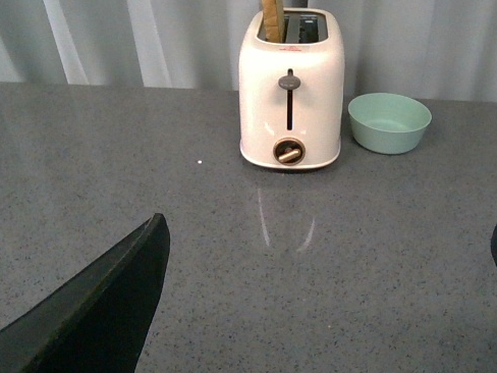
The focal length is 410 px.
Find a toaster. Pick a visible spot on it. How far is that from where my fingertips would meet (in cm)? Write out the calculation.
Where the fingertips would meet: at (326, 231), depth ≈ 10.2 cm
Toaster: at (289, 78), depth ≈ 44.1 cm
Ahead = object depth - fingertip depth = 44.1 - 10.2 = 33.9 cm
Right of the fingertips ≈ -1.0 cm
Down from the fingertips ≈ -9.3 cm
Distance = √(ahead² + right² + down²) = √(33.9² + (-1.0)² + (-9.3)²) = 35.2 cm
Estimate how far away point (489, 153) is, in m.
0.591
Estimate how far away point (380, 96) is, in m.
0.657
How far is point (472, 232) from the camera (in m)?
0.447
